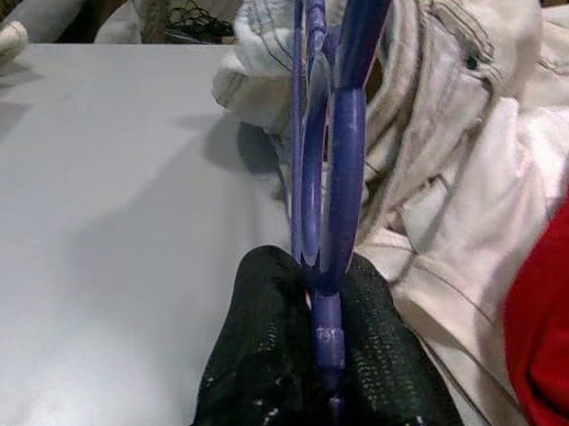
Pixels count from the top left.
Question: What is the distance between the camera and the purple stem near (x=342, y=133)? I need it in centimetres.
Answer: approximately 5.8cm

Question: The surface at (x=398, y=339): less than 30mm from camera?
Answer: nope

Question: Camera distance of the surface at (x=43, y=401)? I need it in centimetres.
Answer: approximately 16.6cm

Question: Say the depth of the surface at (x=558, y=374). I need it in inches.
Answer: approximately 6.0in

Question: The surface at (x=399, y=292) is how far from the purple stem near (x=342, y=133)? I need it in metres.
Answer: approximately 0.157m

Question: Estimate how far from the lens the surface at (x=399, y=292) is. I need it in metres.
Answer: approximately 0.201m

